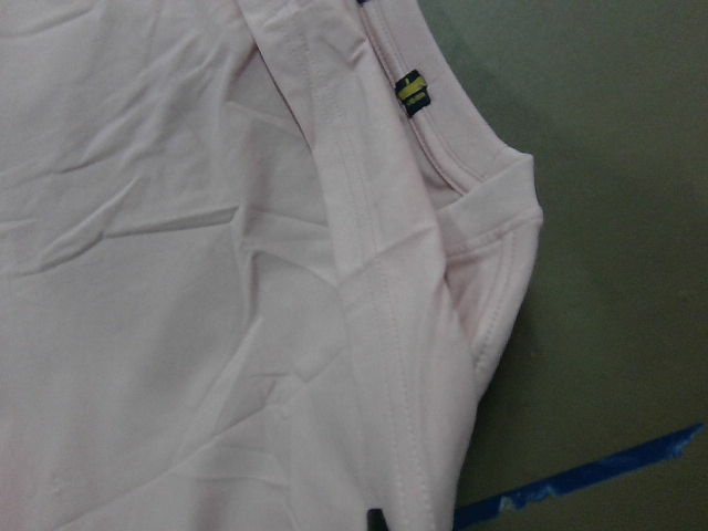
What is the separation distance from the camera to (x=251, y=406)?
0.780 feet

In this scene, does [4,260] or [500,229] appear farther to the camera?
[4,260]

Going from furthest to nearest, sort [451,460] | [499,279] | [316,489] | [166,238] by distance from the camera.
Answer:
[166,238], [316,489], [499,279], [451,460]

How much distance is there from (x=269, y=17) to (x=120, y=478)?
0.23m

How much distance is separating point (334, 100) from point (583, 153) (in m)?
0.11

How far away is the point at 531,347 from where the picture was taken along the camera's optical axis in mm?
224

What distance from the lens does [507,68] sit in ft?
0.70

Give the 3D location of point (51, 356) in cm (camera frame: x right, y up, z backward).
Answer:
(-15.5, -4.8, -26.1)

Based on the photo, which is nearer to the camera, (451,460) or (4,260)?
(451,460)

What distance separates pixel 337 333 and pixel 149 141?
4.96 inches

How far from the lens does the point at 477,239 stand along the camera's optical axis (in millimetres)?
203

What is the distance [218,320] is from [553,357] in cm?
15.3

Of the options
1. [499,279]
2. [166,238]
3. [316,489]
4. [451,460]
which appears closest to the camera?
[451,460]

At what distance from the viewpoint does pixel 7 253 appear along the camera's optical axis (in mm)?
258

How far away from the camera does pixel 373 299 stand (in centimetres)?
19.1

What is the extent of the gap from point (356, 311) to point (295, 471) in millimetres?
86

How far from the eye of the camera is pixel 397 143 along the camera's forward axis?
0.20 meters

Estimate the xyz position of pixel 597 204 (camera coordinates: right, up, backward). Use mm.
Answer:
(101, 25, -213)

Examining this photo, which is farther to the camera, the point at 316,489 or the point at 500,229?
the point at 316,489

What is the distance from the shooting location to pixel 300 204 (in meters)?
0.23

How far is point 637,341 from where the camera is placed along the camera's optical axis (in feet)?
0.71

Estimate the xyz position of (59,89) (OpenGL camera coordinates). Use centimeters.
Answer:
(-14.2, 8.4, -24.4)

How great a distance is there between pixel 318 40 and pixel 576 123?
0.11 m
